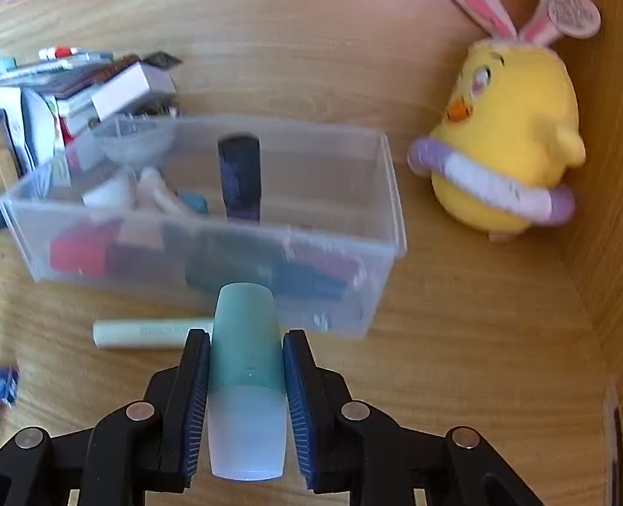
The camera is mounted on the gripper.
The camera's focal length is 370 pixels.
Who's closer to the camera, the surface at (x=313, y=255) or the surface at (x=453, y=35)? Reply in plain English.
Between the surface at (x=313, y=255) and the surface at (x=453, y=35), the one more in the foreground is the surface at (x=313, y=255).
Which sits in front relative to the camera, the surface at (x=404, y=307) or the surface at (x=203, y=274)? Reply in plain English.
When the surface at (x=404, y=307) and the surface at (x=203, y=274) are compared by distance to the camera, the closer is the surface at (x=203, y=274).
Say how far the surface at (x=531, y=365) is from the surface at (x=203, y=274). Reply in plain English.
Between the surface at (x=531, y=365) and the surface at (x=203, y=274), the distance is 8.7 in.
The surface at (x=531, y=365) nearer to the lens than the surface at (x=470, y=116)? Reply YES or NO.
YES
What's the camera depth reading for the surface at (x=312, y=265)? Reply in plain English.
From where the picture was taken, the surface at (x=312, y=265) is about 7.3 in away.
Based on this photo, what's the distance between the surface at (x=312, y=265) and the surface at (x=453, y=35)? Reply in plain English.
The straight-line distance between the surface at (x=312, y=265) and the surface at (x=453, y=35) is 12.5 in.
